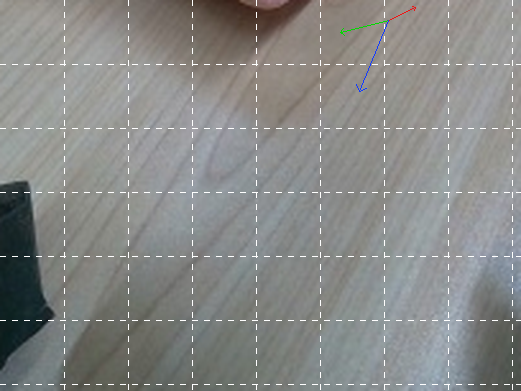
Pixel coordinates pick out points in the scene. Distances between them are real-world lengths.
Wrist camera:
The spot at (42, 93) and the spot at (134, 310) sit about 6.2 cm from each other.
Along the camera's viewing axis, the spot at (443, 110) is 12.6 cm out.
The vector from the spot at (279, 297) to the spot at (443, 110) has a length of 5.8 cm.
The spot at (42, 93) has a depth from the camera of 13.4 cm.
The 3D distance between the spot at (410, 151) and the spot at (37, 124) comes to 8.6 cm.
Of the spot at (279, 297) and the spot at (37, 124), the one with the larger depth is the spot at (37, 124).
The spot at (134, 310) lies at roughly 10.6 cm from the camera.
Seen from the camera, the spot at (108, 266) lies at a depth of 11.1 cm.
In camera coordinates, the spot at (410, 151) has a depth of 12.1 cm.
